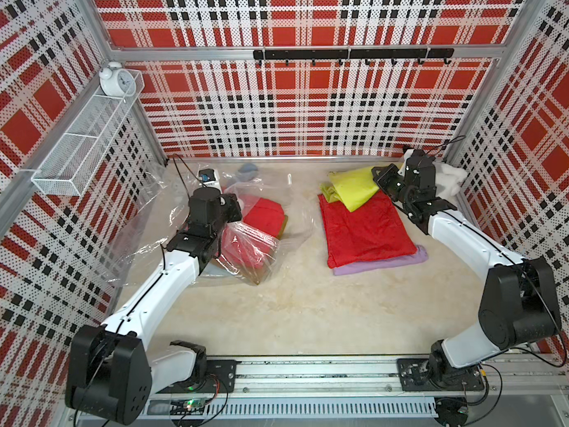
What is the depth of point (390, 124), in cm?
117.9
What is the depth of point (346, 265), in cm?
90.4
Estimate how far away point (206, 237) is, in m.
0.62
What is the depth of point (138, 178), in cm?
110.6
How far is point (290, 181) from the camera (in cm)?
90.7
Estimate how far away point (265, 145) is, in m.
1.25
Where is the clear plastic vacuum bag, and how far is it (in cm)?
(277, 223), 97.2 cm
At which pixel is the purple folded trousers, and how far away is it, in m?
(350, 269), 0.909 m
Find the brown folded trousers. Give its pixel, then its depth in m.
(257, 277), 0.831 m
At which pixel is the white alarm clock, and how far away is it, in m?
(118, 81), 0.817 m
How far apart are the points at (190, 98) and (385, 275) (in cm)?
87.8
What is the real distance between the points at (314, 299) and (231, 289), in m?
0.25
